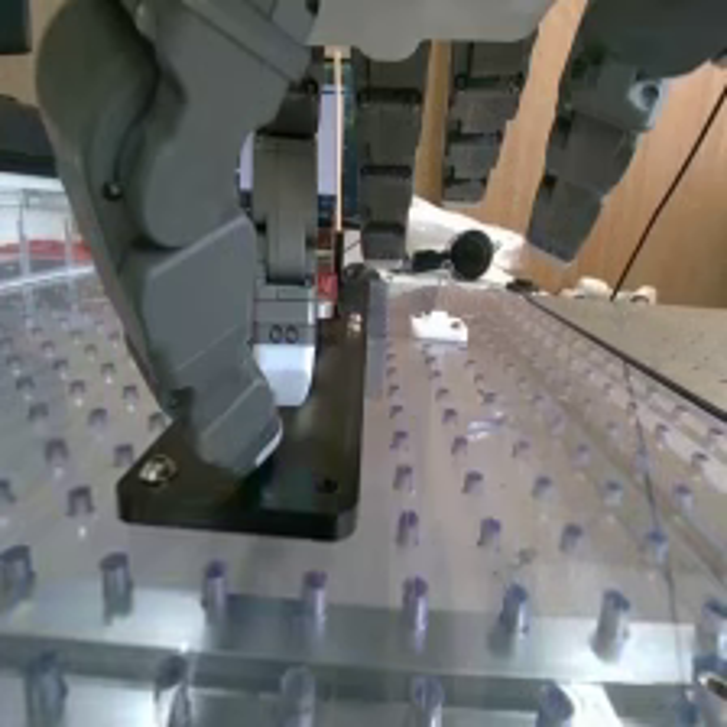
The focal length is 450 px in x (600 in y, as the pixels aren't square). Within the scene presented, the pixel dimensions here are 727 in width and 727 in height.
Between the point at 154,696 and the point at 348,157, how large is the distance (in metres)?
1.144

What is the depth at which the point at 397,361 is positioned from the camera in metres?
0.270

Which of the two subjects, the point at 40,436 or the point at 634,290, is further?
the point at 634,290

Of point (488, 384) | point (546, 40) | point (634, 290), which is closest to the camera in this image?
point (488, 384)

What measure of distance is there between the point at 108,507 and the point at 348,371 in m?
0.117

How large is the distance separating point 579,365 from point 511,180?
2.543 m

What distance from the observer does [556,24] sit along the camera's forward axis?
2.449 metres

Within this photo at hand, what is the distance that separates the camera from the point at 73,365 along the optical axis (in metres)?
0.230

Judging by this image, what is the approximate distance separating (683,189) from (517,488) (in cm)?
327.8

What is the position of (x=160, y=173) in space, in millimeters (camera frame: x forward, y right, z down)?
(63, -29, -20)

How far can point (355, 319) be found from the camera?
31.7 centimetres

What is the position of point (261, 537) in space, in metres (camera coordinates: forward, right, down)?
(0.123, -0.030, 0.037)

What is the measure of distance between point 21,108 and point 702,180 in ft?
11.020

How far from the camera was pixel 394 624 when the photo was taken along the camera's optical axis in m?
0.101

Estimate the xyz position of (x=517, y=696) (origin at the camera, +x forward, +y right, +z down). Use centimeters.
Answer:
(8.9, 3.0, 5.1)

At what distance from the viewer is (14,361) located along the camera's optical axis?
0.753 feet

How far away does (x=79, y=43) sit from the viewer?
0.204 ft

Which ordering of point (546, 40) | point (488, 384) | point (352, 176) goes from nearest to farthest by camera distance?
point (488, 384), point (352, 176), point (546, 40)

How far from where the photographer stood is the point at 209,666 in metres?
0.089

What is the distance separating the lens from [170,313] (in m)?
0.073

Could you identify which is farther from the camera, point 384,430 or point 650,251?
point 650,251

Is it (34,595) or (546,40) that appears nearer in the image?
(34,595)

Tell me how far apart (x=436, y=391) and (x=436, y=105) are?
106.60 inches
